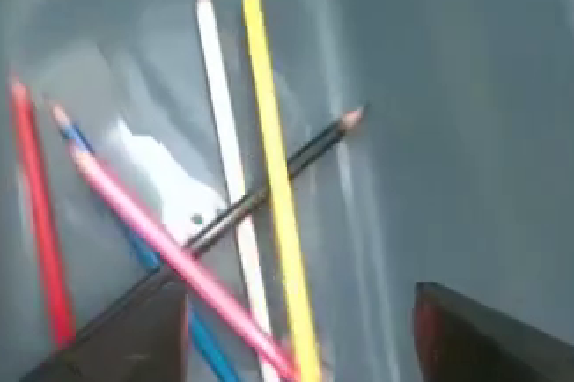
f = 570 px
Input: Along the approach vector, what's the offset from the TCP to the yellow pen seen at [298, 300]?
Output: Approximately 10.1 centimeters.
Input: Camera view: the black pencil left or right of the gripper?
Output: Right.
